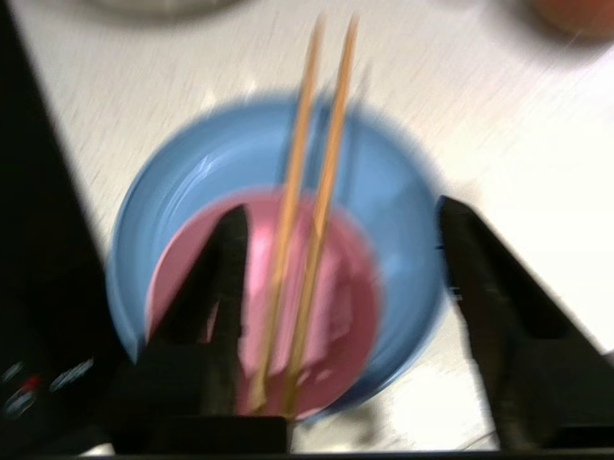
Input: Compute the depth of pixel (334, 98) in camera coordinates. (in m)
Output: 0.280 m
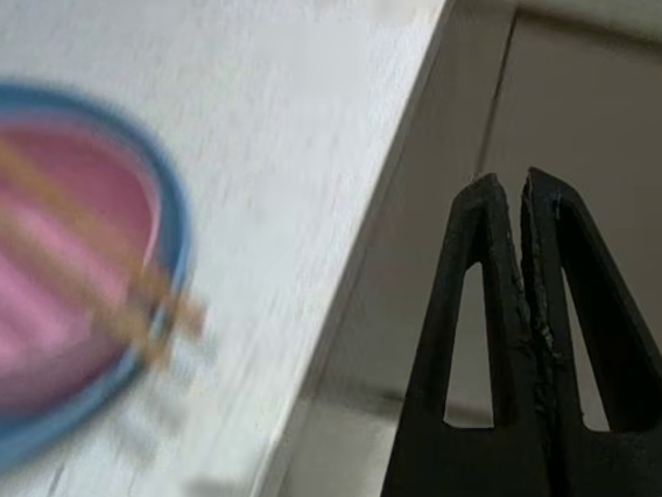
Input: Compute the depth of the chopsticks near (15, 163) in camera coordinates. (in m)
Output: 0.306 m
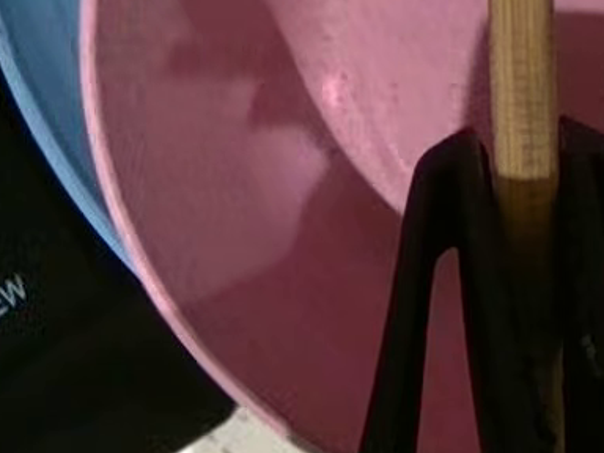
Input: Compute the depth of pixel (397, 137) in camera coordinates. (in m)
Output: 0.173 m
